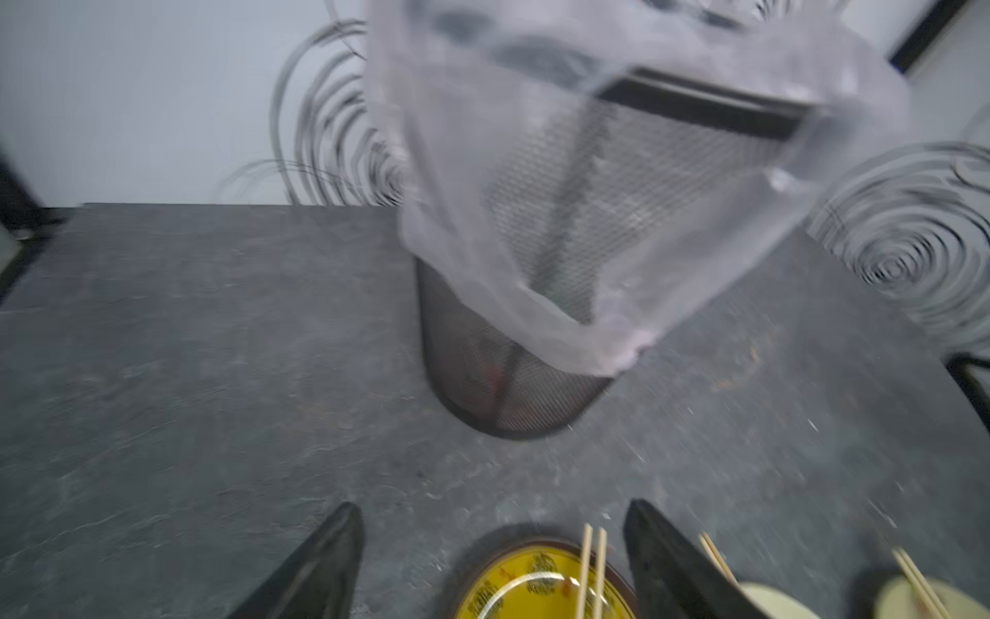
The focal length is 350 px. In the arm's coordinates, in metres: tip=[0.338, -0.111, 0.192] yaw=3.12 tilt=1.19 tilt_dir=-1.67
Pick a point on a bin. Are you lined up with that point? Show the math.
Bin: at (508, 386)
Going straight down, the gripper lands at: (438, 582)
Offset right in the image ≈ 0.032 m
Offset up in the image ≈ 0.097 m
Image right, in the arm's axes = (cos(yaw), sin(yaw)) = (cos(3.12), sin(3.12)) = (-1.000, 0.022)
Image up, in the arm's axes = (-sin(yaw), cos(yaw)) = (-0.022, -1.000)
Move = offset right × image right + offset up × image up = 0.032 × (-1.000, 0.022) + 0.097 × (-0.022, -1.000) = (-0.034, -0.096) m
Target = tip + move = (0.338, -0.111) + (-0.034, -0.096) = (0.304, -0.207) m
Distance to move = √((-0.034)² + (-0.096)²) = 0.102 m
Lined up (within 0.02 m)? 0.102 ≥ 0.02, so no
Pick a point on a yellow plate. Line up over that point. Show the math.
Yellow plate: at (513, 590)
Going straight down, the gripper lands at: (438, 582)
Offset right in the image ≈ 0.050 m
Offset up in the image ≈ -0.004 m
Image right, in the arm's axes = (cos(yaw), sin(yaw)) = (cos(3.12), sin(3.12)) = (-1.000, 0.022)
Image up, in the arm's axes = (-sin(yaw), cos(yaw)) = (-0.022, -1.000)
Move = offset right × image right + offset up × image up = 0.050 × (-1.000, 0.022) + (-0.004) × (-0.022, -1.000) = (-0.050, 0.005) m
Target = tip + move = (0.338, -0.111) + (-0.050, 0.005) = (0.288, -0.106) m
Distance to move = √((-0.050)² + 0.005²) = 0.050 m
Lined up before moving (within 0.02 m)? 0.050 ≥ 0.02, so no
